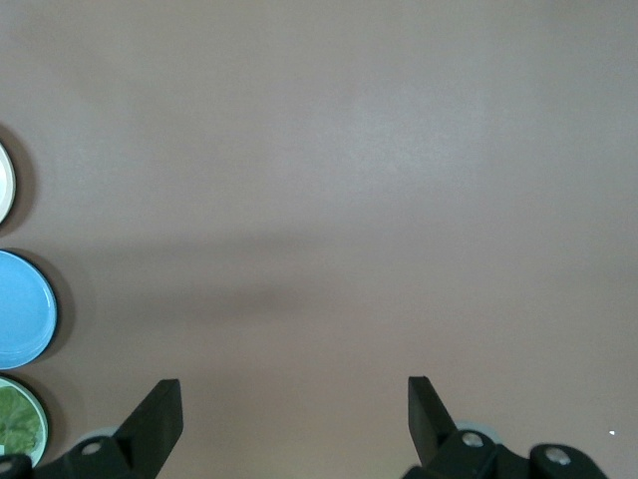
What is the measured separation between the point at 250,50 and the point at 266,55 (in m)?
0.03

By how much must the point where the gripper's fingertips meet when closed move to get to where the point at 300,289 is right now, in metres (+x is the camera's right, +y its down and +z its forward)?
(-0.023, 0.019, 0.458)

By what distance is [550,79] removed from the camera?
57.1cm

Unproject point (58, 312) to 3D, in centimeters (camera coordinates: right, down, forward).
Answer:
(-43.6, 11.9, 63.3)

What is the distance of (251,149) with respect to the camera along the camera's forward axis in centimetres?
59.4

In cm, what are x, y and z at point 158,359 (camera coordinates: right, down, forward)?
(-27.3, 19.8, 64.1)

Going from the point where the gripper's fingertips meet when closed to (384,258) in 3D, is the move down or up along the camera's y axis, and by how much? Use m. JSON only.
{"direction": "up", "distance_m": 0.031}

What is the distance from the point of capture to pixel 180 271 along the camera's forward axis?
62.1 centimetres

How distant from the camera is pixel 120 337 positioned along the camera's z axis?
2.090 ft

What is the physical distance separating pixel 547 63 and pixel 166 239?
2.103 ft

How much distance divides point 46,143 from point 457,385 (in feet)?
2.51

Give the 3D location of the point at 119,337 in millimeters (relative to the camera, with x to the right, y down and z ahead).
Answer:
(-336, 161, 637)

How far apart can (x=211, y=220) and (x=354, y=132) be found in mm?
260

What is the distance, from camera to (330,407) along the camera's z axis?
0.65m

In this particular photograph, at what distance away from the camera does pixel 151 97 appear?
0.58m

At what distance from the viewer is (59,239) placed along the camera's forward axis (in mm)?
617

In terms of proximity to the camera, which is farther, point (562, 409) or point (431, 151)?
point (562, 409)

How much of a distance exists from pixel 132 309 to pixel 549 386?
2.306 ft

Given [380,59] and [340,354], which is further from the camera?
[340,354]

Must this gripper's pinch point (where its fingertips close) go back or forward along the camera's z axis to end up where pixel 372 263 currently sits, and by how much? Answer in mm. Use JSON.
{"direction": "forward", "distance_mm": 451}

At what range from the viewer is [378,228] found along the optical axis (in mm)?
607

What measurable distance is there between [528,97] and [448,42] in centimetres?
14.7

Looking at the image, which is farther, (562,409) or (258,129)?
(562,409)

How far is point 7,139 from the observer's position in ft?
1.96

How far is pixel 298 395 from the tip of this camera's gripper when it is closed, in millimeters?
521
